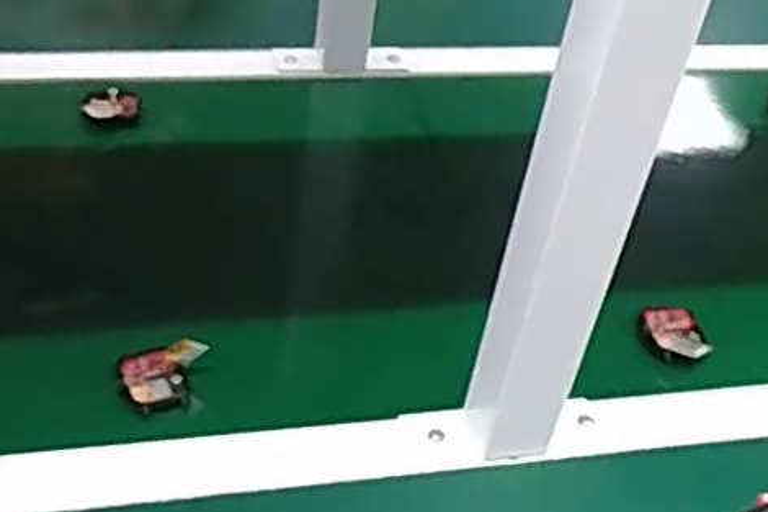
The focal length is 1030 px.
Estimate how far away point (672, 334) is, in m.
0.680
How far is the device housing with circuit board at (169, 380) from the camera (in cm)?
60.6
